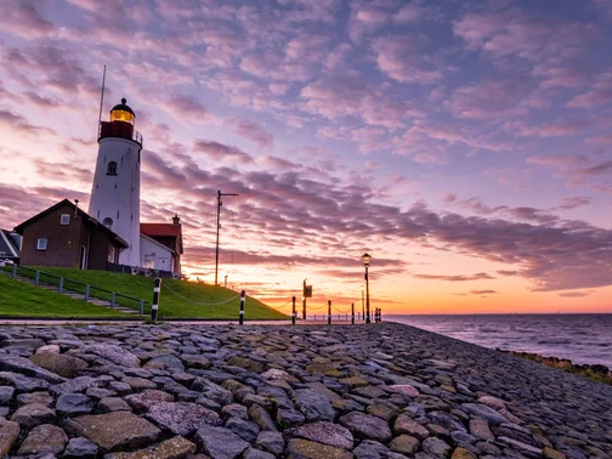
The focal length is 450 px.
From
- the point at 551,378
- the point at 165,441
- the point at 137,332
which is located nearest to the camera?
the point at 165,441

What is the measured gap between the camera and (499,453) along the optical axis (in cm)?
602

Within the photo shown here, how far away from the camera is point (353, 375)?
797 cm

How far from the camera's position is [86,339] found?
7352mm

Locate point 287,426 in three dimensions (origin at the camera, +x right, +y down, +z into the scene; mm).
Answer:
(-228, 2342, 5267)

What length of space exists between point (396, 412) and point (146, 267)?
4583 cm

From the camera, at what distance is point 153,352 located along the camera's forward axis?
699cm

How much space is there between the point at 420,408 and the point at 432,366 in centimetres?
414

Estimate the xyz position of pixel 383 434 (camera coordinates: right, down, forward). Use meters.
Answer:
(0.98, 2.61, 5.70)

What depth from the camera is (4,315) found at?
14.2 metres

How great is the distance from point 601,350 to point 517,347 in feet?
25.4

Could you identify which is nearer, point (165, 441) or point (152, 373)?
point (165, 441)

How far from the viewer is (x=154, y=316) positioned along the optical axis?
12.8 metres

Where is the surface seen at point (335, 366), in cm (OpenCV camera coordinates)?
(55, 258, 842)

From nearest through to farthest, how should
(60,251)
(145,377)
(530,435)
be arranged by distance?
(145,377) < (530,435) < (60,251)

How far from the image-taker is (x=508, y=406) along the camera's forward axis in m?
8.71

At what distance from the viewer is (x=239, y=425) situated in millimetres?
4867

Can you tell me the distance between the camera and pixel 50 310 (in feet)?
63.7

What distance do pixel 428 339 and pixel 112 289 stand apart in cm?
2272

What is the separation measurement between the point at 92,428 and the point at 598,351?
51.9 m

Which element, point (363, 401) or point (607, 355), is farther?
point (607, 355)

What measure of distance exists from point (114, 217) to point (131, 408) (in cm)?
4186
